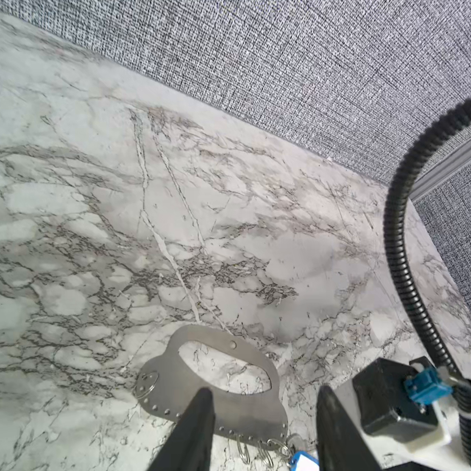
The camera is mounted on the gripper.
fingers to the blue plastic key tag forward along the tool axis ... 0.09 m
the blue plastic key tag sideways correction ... Right by 0.04 m
